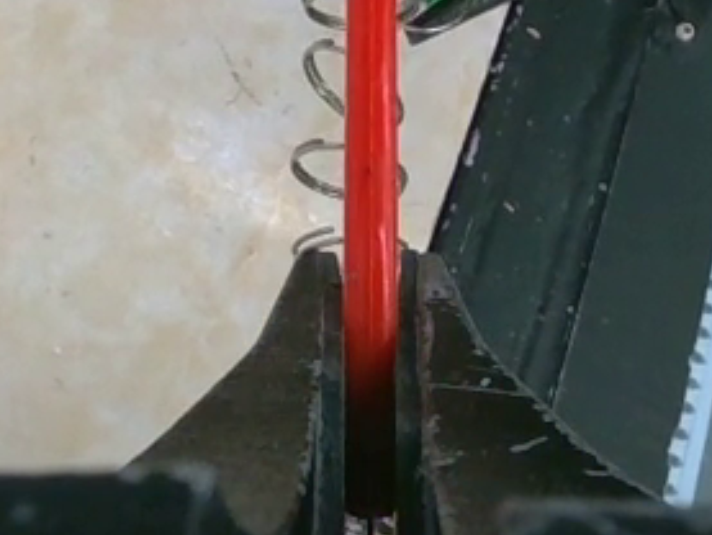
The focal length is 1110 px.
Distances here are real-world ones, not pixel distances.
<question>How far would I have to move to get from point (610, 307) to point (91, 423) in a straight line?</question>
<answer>20.6 centimeters.</answer>
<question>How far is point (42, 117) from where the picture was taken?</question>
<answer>41.1 centimeters.</answer>
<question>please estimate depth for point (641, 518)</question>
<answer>3.4 centimeters.</answer>
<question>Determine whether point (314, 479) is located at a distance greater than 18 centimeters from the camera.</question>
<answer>No.</answer>
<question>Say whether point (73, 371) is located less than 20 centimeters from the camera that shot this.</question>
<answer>No.</answer>
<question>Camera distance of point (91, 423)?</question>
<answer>39.3 centimeters.</answer>
